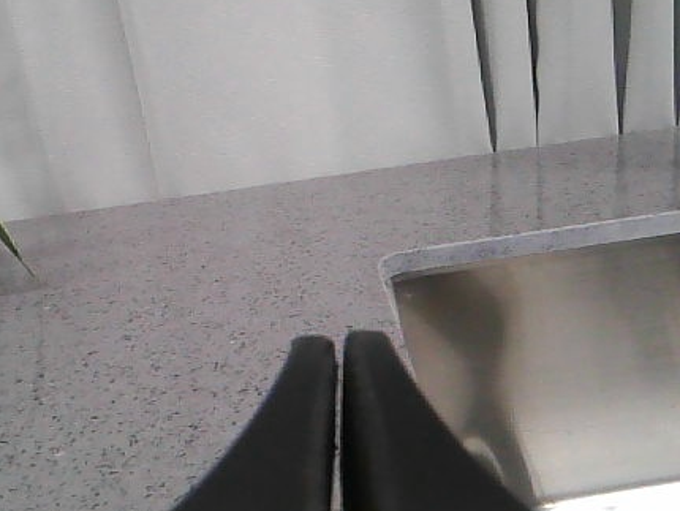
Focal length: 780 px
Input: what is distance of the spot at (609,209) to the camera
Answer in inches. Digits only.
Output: 19.8
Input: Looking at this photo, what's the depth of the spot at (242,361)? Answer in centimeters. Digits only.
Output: 38.6
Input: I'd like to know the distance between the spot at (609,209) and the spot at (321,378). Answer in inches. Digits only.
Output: 17.4
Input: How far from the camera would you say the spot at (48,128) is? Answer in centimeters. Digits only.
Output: 59.1
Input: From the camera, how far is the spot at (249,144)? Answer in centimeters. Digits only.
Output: 61.3
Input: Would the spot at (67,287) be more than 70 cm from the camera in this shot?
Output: no
